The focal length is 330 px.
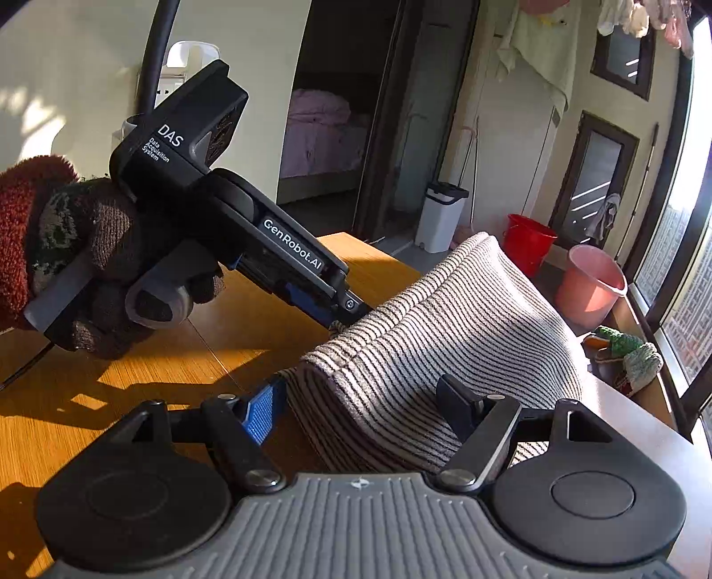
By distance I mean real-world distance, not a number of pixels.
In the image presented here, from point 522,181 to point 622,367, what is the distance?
4.467 ft

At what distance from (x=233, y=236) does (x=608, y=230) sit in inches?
93.80

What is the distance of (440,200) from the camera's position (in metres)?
1.73

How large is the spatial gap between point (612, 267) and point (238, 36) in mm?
2121

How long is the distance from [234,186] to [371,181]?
58.03 inches

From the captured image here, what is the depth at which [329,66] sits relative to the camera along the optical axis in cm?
154.2

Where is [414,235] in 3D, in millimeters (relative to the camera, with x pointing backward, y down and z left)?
(-2024, -423, -338)

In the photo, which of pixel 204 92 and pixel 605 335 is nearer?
pixel 204 92

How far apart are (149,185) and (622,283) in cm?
207.6

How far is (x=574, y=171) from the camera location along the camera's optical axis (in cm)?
175.0

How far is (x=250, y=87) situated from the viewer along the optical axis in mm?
595

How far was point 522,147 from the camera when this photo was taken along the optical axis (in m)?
1.82

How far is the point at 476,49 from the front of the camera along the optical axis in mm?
1661

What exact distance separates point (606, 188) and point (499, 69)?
3.423 feet

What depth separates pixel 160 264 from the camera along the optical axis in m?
0.15

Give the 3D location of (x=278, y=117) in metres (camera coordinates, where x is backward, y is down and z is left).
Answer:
(-0.702, -0.452, 0.199)

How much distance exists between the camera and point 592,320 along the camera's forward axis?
1496 millimetres

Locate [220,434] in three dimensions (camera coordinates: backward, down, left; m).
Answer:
(-0.069, 0.031, 0.033)

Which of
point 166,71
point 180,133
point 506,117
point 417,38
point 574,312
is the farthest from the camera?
point 506,117

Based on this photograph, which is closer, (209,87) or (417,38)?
(209,87)

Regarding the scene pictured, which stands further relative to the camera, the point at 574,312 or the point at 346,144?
the point at 346,144

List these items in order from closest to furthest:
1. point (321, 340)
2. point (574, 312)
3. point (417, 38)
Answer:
point (321, 340)
point (417, 38)
point (574, 312)

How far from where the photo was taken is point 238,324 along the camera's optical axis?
27.1 centimetres
